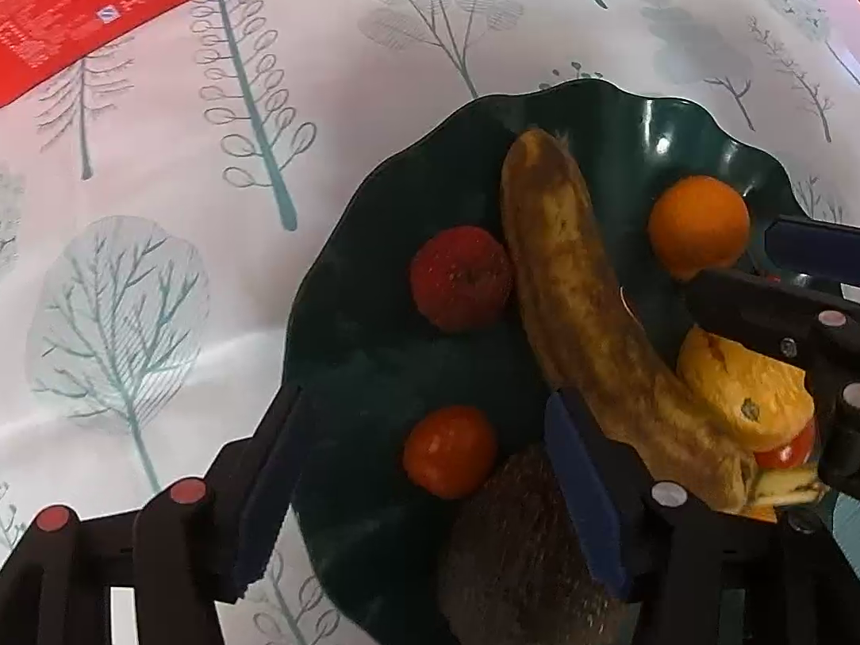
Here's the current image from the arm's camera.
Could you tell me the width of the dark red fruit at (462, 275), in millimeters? 32 mm
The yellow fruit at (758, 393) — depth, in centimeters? 12.1 cm
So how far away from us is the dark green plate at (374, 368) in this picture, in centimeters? 15.6 cm
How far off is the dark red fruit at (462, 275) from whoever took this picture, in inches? 5.8 in
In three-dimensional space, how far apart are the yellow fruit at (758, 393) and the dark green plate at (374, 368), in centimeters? 12.4 cm
